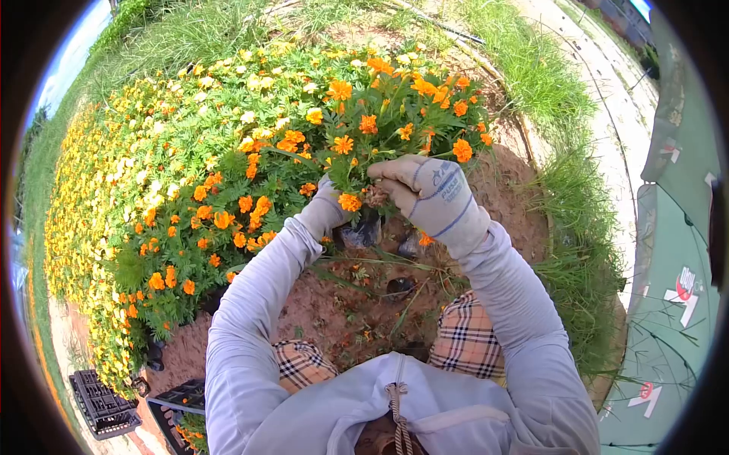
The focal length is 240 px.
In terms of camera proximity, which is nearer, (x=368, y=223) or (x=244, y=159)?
(x=368, y=223)

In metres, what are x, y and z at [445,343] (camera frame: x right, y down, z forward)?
(0.134, 0.192, 0.361)

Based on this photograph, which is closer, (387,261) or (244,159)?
(244,159)

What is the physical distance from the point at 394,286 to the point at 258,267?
41.8cm

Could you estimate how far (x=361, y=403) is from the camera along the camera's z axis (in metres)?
0.222

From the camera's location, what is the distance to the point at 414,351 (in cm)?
60.9

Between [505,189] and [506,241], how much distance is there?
0.654 metres

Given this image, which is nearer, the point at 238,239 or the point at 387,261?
the point at 238,239

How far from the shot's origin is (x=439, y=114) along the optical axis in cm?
44.5

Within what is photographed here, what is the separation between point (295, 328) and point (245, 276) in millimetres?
431

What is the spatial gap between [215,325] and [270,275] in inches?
4.36

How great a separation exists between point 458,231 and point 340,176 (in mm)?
154

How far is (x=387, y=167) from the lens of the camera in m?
0.224

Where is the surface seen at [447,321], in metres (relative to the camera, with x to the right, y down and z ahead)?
(0.138, 0.154, 0.374)

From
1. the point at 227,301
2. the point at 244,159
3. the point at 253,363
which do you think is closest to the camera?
the point at 253,363

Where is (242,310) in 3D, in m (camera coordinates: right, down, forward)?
(-0.164, 0.100, 0.261)

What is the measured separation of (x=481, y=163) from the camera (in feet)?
2.468

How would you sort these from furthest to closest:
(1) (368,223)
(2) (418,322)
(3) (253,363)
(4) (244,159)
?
(2) (418,322)
(4) (244,159)
(1) (368,223)
(3) (253,363)

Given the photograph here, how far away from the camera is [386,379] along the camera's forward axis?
0.866 ft

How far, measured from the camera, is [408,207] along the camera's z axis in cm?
23.4

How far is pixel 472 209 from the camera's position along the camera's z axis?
221 millimetres

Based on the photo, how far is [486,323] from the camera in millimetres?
313

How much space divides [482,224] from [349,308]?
52.1cm
